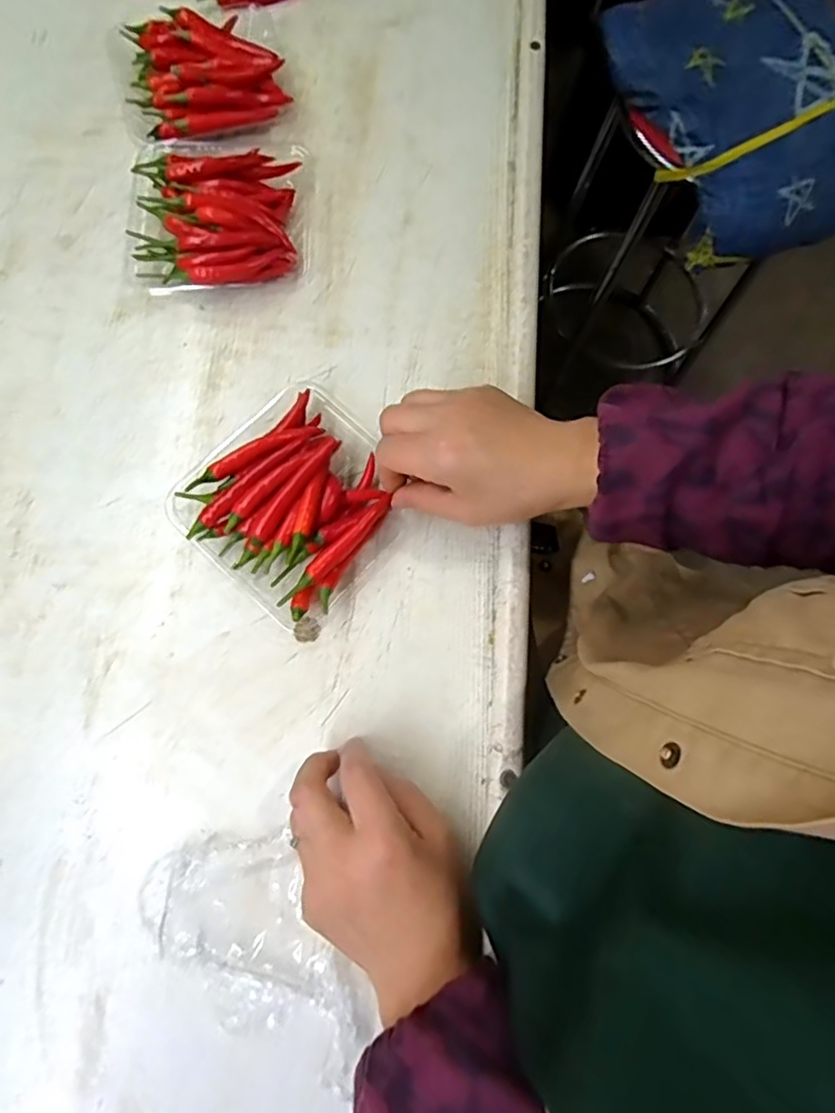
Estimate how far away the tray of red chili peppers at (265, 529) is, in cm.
38.8
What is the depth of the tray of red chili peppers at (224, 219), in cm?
44.3
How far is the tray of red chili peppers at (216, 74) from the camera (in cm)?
47.9
